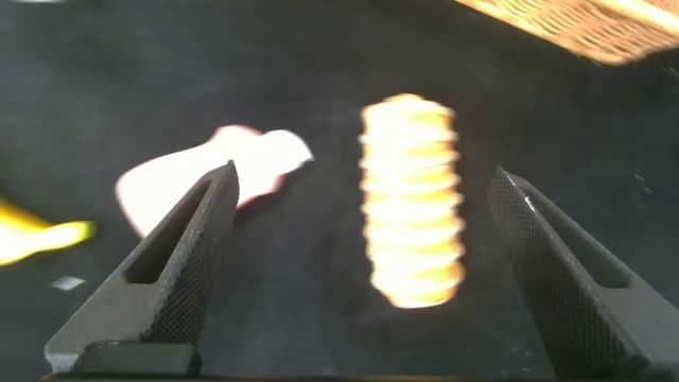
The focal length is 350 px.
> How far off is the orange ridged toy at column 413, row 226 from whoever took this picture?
21.4 centimeters
